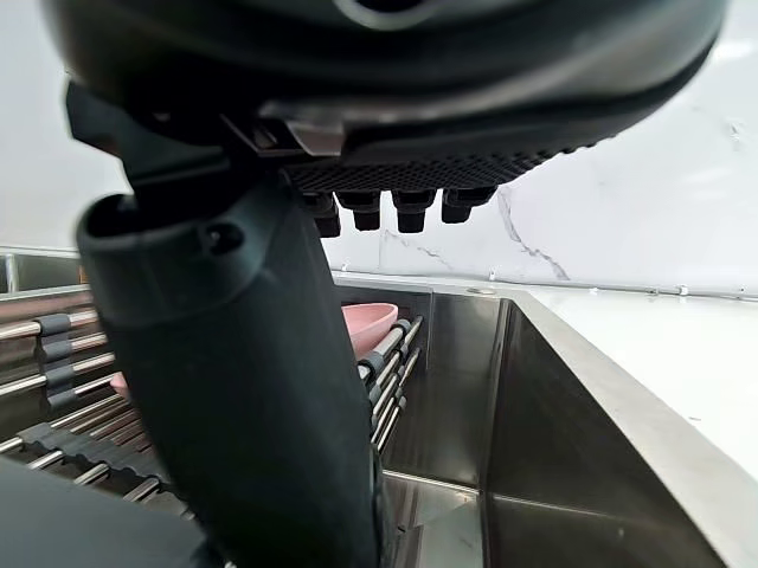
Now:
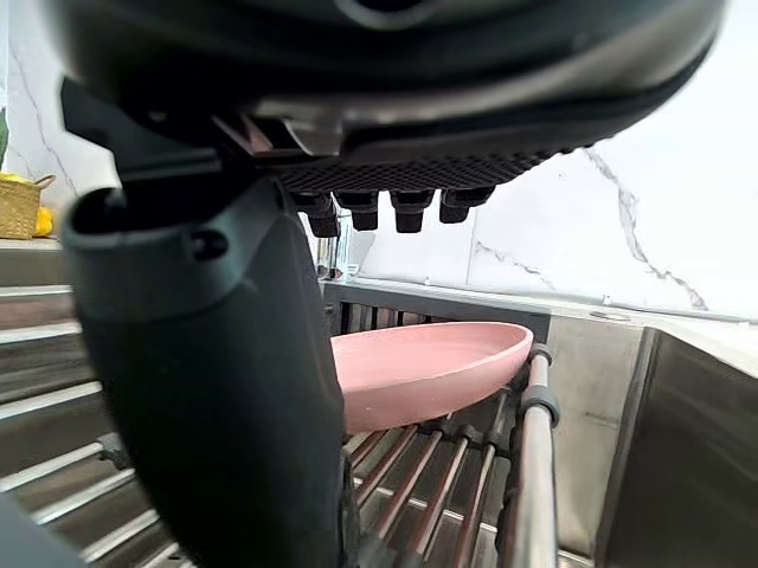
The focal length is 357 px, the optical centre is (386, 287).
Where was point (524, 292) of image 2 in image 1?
[426, 274]
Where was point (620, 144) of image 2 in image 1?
hidden
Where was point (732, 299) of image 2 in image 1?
[586, 270]
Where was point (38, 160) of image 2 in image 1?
out of view
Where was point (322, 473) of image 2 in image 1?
on the gripper
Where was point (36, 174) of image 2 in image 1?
out of view
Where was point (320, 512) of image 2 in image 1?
on the gripper
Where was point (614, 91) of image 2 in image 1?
on the gripper
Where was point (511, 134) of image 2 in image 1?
on the gripper
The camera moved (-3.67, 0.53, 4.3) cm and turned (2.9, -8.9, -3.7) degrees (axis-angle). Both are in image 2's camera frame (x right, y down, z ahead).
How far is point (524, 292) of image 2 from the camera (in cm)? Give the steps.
In image 1: (426, 274)
Lens distortion: small
Corrected for the turn = (426, 274) rotated by (-2.9, 8.9, 3.7) degrees = (484, 296)
Disparity in x = 484 - 524 = -40 px
Pixels from centre = 484 - 386 = 98 px
Depth = (focal length * move right - pixels from centre * move ahead) / disparity = (357 * (-3.67) - 98 * 4.3) / (-40) = (-1310.19 - 421.4) / (-40) = -1731.59 / (-40) = 43.3 cm
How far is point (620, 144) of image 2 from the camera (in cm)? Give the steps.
In image 1: hidden, so can't triangulate
Depth by eye ~ 39.8 cm
